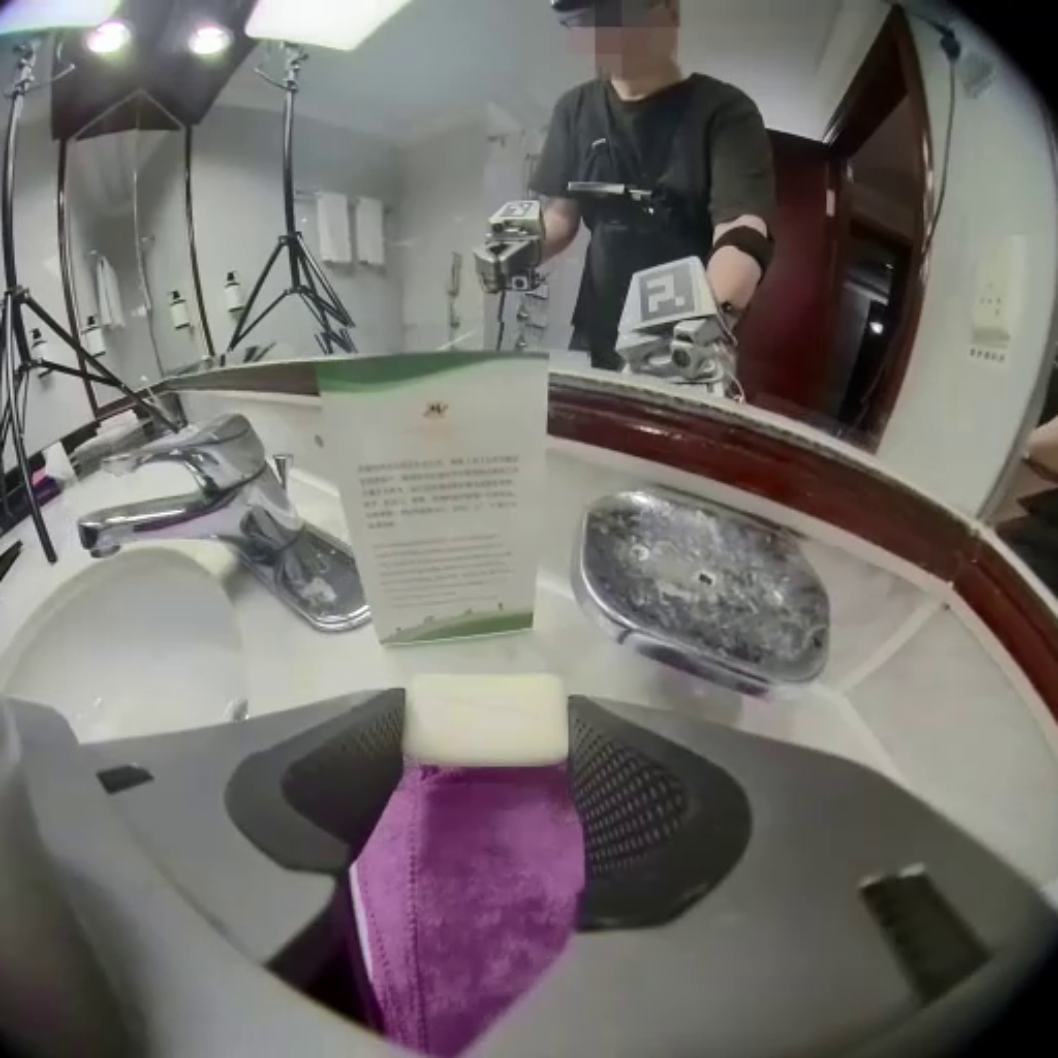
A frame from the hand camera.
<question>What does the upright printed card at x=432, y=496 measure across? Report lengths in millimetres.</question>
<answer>90 mm.</answer>
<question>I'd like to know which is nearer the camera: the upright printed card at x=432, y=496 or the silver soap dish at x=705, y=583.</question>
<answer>The silver soap dish.</answer>
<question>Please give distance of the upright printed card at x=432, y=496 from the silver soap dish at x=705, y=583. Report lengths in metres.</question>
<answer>0.116 m.</answer>
